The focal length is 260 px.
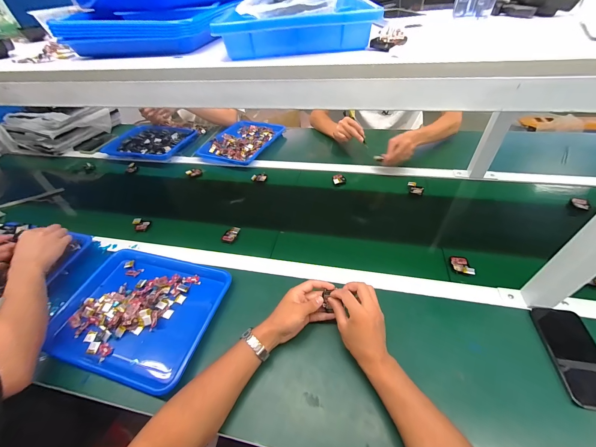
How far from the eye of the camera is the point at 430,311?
0.504 metres

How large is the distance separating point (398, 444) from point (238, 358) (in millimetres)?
266

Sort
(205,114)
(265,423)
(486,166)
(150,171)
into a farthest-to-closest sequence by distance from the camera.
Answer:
1. (205,114)
2. (150,171)
3. (486,166)
4. (265,423)

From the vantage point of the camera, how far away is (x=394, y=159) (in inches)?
31.37

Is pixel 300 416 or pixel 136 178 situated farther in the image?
pixel 136 178

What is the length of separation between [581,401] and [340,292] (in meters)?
0.387

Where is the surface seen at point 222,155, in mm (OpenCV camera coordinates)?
(-280, -254, 955)

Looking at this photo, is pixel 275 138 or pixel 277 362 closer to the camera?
pixel 277 362

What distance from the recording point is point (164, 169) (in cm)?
101.0

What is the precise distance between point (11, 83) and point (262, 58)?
431 millimetres

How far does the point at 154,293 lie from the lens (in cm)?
56.2

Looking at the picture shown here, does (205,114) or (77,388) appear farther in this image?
(205,114)

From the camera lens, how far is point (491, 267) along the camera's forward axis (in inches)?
21.05

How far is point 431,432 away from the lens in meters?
0.334

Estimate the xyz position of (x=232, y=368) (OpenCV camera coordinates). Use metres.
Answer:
(-0.105, 0.233, 0.415)

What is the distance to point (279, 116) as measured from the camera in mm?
2216

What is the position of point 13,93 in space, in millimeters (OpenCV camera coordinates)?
(-488, -222, 441)

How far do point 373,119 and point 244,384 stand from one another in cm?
104.4

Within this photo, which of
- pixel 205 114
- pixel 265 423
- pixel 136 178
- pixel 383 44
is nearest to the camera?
pixel 383 44

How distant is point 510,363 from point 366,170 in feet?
1.995

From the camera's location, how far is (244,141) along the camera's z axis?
1004 millimetres

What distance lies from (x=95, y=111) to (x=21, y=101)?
838mm

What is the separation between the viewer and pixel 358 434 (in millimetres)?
386
